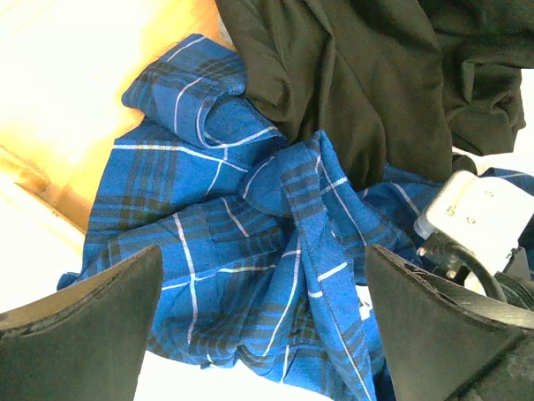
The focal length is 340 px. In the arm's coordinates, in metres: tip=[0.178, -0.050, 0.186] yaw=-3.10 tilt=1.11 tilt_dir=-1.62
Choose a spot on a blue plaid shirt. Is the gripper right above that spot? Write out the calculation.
Blue plaid shirt: pixel (260, 225)
Going straight down, the gripper lands at: (238, 271)
Gap right in the image ≈ 0.019 m
Gap up in the image ≈ 0.037 m
Image right, in the arm's axes = (cos(yaw), sin(yaw)) = (cos(-3.10), sin(-3.10)) = (-0.999, -0.042)
Image up, in the arm's axes = (-sin(yaw), cos(yaw)) = (0.042, -0.999)
Move = gap right * image right + gap up * image up = 0.019 * (-0.999, -0.042) + 0.037 * (0.042, -0.999) = (-0.017, -0.038) m
Target = tip + move = (0.178, -0.050) + (-0.017, -0.038) = (0.161, -0.088) m
Length of the move = sqrt((-0.017)^2 + (-0.038)^2) = 0.042 m
Lined up (within 0.02 m)? 0.042 >= 0.02, so no
